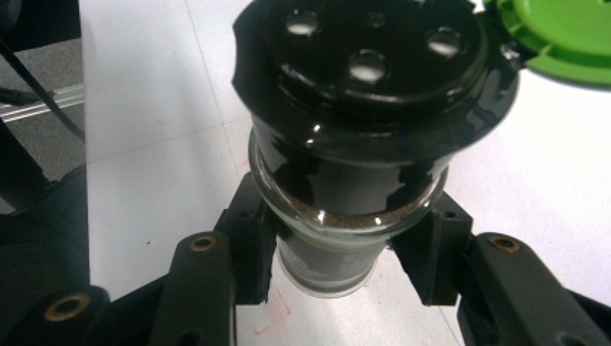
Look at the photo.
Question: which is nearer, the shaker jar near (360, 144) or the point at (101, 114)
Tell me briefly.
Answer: I'd say the shaker jar near (360, 144).

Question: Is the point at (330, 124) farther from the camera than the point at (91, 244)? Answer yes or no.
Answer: No.

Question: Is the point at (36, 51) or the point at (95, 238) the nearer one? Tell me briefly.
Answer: The point at (95, 238) is closer.

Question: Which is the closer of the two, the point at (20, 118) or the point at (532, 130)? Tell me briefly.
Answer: The point at (532, 130) is closest.

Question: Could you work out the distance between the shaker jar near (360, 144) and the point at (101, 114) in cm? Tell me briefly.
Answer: About 28.6 centimetres, straight-line.

